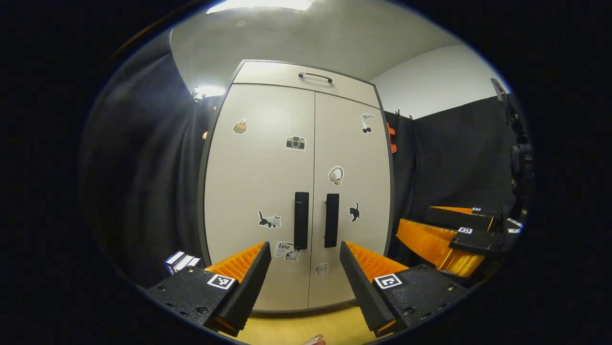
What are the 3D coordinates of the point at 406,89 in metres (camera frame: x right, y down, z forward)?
(1.086, -1.037, 1.134)

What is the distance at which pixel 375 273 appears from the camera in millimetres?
79

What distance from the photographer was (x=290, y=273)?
1.018 ft

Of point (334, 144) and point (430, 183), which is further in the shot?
point (430, 183)

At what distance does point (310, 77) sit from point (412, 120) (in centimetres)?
123.0

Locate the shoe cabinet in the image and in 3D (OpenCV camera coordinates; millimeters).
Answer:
(268, 191), at (-82, 44, 329)

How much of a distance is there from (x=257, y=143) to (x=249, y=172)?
0.266 ft

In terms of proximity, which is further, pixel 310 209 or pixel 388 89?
pixel 388 89

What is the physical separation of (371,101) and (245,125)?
0.433m

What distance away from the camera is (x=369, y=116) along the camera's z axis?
43.8cm

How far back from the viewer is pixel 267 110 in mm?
357

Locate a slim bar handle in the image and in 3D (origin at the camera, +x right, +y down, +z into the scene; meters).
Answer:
[316, 75], at (0.037, -0.367, 0.406)

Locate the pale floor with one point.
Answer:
(297, 326)

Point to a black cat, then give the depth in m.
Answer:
(353, 211), 0.371 m

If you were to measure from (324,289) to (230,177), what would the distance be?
43.3 cm

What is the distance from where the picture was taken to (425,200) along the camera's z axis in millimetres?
932

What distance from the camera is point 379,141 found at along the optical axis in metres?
0.429

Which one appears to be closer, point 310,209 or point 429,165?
point 310,209

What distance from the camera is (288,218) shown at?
1.086 feet

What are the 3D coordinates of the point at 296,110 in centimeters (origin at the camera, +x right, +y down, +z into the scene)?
(-2.4, -19.4, 37.8)

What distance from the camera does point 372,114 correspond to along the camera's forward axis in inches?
17.47
